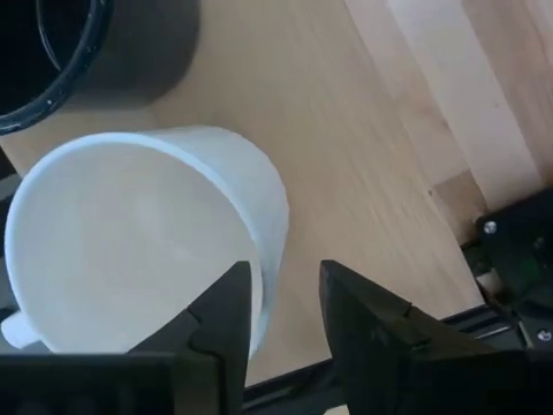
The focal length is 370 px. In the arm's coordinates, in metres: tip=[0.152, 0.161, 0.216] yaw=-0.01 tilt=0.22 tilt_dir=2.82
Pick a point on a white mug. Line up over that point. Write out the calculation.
White mug: pixel (88, 259)
Going straight down, the gripper lands at: (305, 197)
Gap right in the image ≈ -0.081 m
Gap up in the image ≈ -0.014 m
Image right, in the arm's axes = (cos(yaw), sin(yaw)) = (cos(-0.01), sin(-0.01)) = (1.000, -0.010)
Image up, in the arm's axes = (-sin(yaw), cos(yaw)) = (0.010, 1.000)
Move = gap right × image right + gap up × image up = -0.081 × (1.000, -0.010) + (-0.014) × (0.010, 1.000) = (-0.081, -0.013) m
New position = tip + move = (0.152, 0.161) + (-0.081, -0.013) = (0.071, 0.148) m
Distance to move = √((-0.081)² + (-0.013)²) = 0.082 m
Lined up before moving (within 0.02 m)? 0.082 ≥ 0.02, so no
